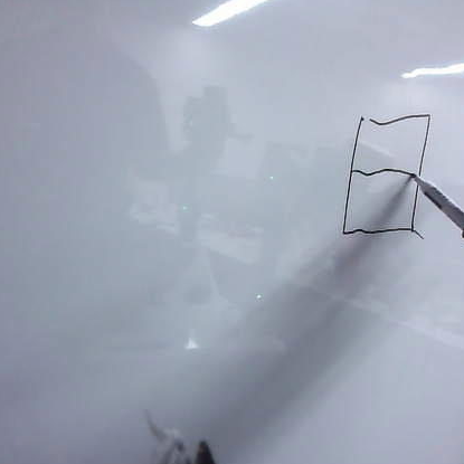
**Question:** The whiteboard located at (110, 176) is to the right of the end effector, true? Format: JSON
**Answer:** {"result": false}

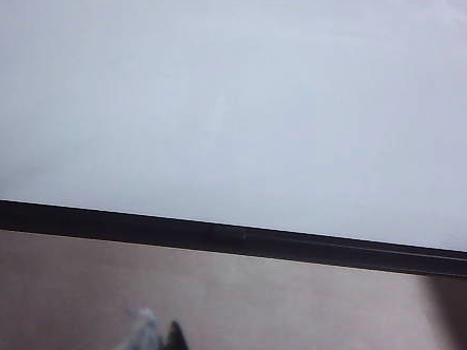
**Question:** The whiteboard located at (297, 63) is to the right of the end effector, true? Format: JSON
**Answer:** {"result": true}

